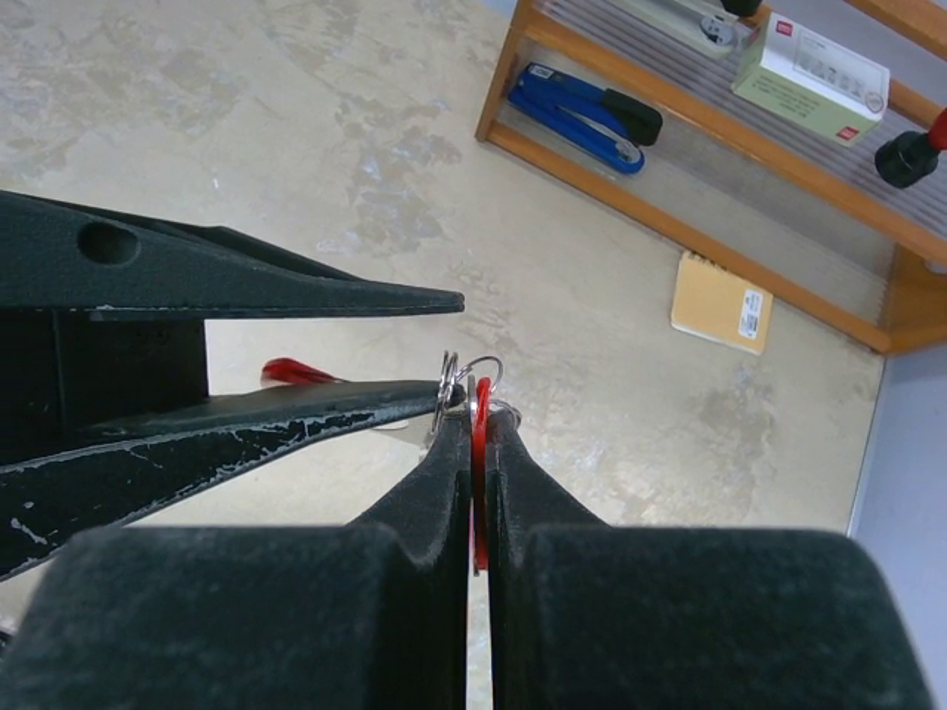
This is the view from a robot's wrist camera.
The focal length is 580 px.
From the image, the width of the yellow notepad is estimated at 4.0in.
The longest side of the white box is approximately 4.6in.
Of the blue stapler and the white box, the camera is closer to the white box.
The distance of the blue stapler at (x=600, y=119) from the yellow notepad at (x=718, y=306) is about 8.7in.
